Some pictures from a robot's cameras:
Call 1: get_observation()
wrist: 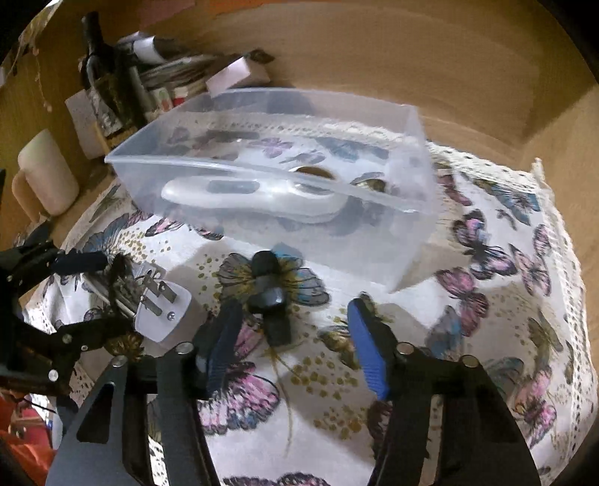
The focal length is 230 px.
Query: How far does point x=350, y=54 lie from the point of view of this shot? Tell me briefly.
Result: Looks like 23.2 centimetres.
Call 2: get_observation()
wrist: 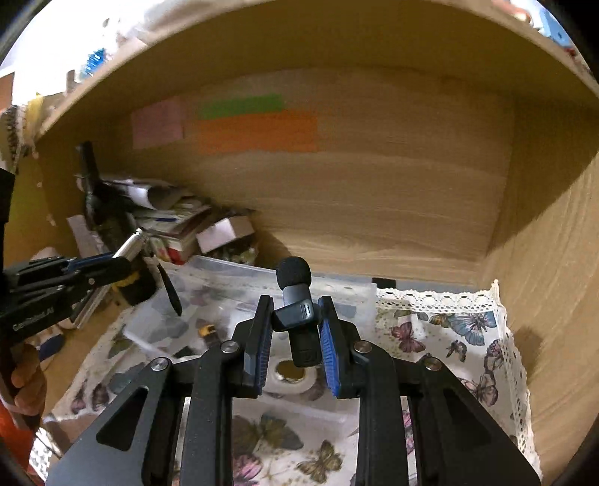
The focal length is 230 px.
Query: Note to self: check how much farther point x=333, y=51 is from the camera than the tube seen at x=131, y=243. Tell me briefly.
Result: By about 5.9 centimetres.
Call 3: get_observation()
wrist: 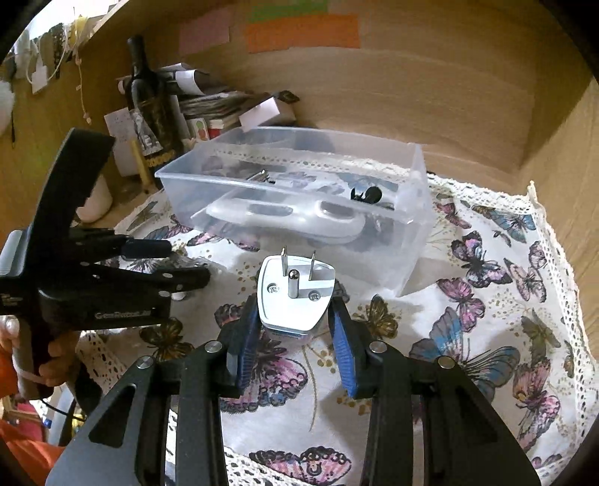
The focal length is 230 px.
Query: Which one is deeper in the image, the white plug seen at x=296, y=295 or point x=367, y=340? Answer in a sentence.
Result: The white plug seen at x=296, y=295 is the farther one.
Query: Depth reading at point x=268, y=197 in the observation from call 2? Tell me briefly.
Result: Depth: 37.2 centimetres.
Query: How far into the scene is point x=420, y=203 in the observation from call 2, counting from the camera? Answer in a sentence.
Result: I'd say 30.9 centimetres.
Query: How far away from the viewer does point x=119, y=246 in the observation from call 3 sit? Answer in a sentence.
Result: That's 16.3 centimetres.
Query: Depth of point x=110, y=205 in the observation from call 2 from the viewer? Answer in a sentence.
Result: That's 26.0 centimetres.
